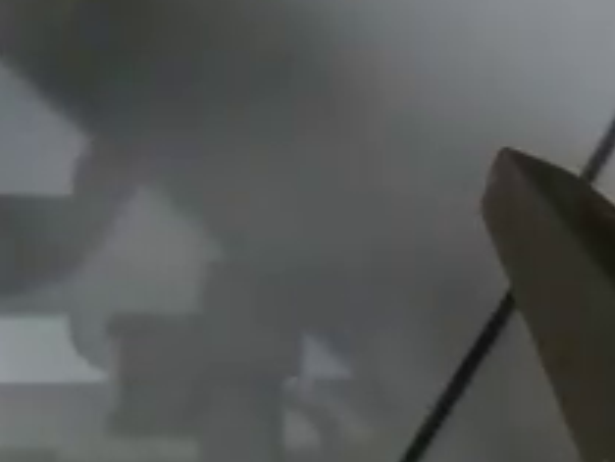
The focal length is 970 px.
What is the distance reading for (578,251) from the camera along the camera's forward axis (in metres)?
0.11

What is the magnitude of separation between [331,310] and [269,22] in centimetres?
7.3

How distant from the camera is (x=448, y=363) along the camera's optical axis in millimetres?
241

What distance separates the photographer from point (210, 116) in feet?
0.75

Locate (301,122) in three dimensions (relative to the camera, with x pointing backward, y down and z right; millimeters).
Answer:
(-240, -26, -3)

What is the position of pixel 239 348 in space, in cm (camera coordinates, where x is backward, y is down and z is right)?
(-21.7, 2.6, -1.6)

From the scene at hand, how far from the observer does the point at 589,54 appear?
11.32 inches

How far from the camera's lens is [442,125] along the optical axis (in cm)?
25.9

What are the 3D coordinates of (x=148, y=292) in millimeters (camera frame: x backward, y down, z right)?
(-210, 14, -35)

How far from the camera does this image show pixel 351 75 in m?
0.25

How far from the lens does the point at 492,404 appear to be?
0.24 meters

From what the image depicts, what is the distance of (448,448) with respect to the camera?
0.23 metres

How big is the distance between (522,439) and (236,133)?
9.8 centimetres

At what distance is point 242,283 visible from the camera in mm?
221
